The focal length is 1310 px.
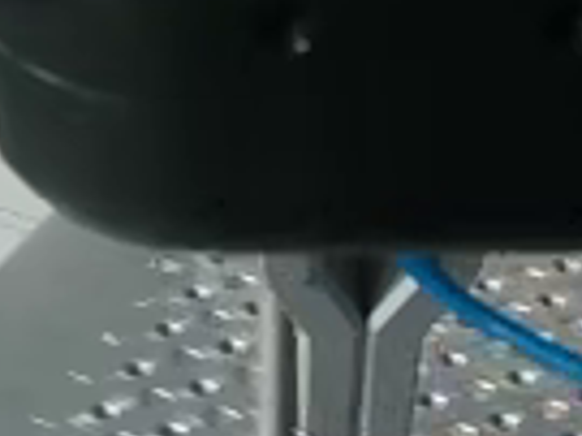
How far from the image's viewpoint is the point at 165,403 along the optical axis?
353mm

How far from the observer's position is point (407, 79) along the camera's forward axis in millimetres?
85

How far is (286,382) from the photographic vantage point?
249 mm

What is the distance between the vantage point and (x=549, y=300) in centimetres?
40.2

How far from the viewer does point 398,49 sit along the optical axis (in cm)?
8.4

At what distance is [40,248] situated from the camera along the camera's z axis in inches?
16.36

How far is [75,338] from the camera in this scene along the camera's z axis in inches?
14.81

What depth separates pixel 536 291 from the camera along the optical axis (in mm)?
405

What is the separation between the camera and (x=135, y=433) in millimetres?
342

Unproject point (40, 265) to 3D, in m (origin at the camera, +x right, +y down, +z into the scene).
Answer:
(-0.078, 0.015, 0.406)
